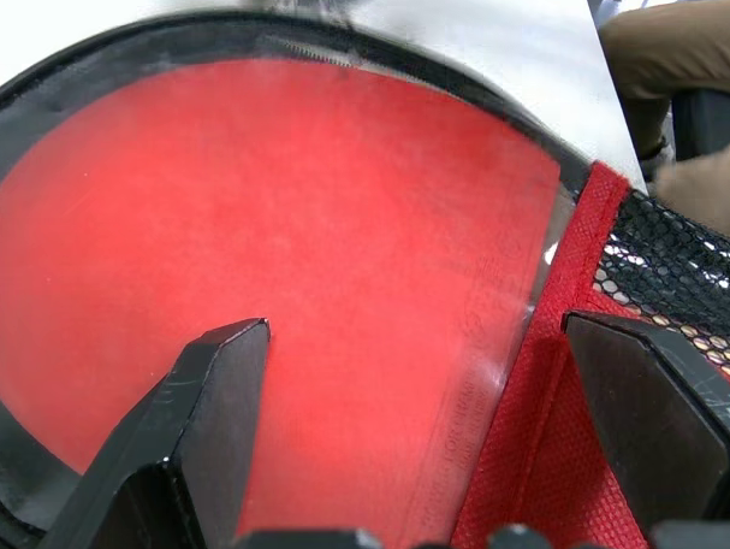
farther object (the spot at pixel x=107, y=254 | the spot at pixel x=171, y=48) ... the spot at pixel x=171, y=48
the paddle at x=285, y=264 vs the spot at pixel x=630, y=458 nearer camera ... the spot at pixel x=630, y=458
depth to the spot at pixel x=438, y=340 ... 11cm
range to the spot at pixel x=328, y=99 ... 15cm
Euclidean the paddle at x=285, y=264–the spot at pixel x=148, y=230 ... 3cm
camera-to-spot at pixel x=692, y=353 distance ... 7cm
